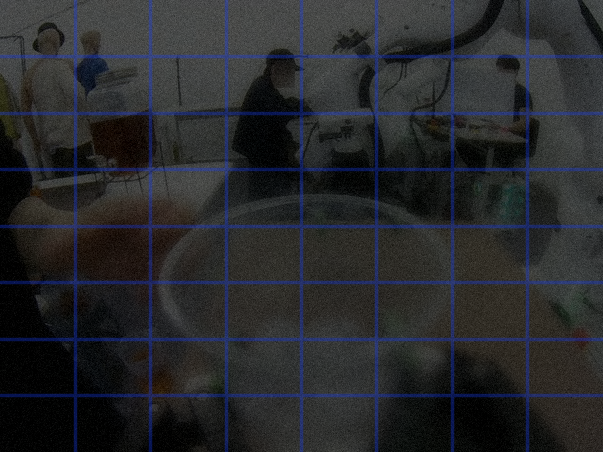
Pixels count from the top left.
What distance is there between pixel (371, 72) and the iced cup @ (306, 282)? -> 45.7 centimetres
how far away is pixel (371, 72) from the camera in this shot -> 50.2 centimetres
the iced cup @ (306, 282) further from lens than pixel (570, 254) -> no
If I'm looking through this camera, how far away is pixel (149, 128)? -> 71.0 centimetres
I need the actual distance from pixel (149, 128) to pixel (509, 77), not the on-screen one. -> 215.5 centimetres
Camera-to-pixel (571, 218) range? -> 56.6 centimetres
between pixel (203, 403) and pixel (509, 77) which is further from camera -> pixel (509, 77)
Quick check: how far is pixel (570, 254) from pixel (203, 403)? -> 76.9 centimetres
